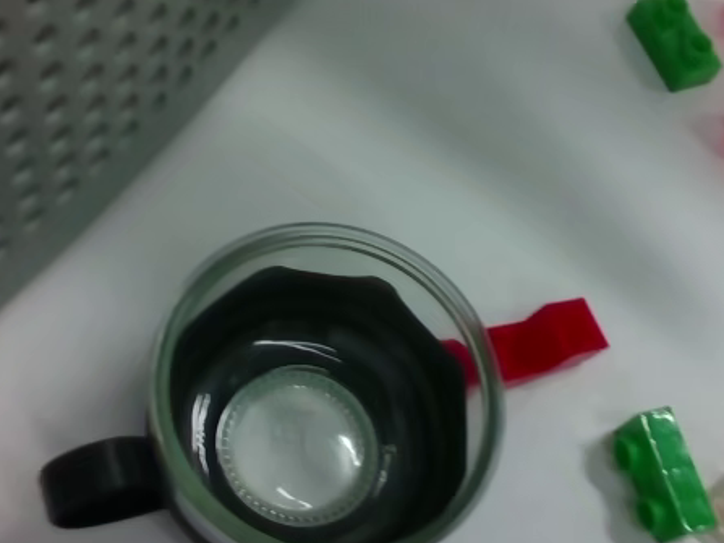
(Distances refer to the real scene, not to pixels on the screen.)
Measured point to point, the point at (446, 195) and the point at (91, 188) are 10 centimeters apart.
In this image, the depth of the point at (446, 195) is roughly 29 centimeters.
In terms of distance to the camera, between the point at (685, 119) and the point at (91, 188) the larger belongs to the point at (685, 119).
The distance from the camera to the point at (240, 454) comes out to 24 centimeters.
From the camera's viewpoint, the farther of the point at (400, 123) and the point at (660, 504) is the point at (400, 123).
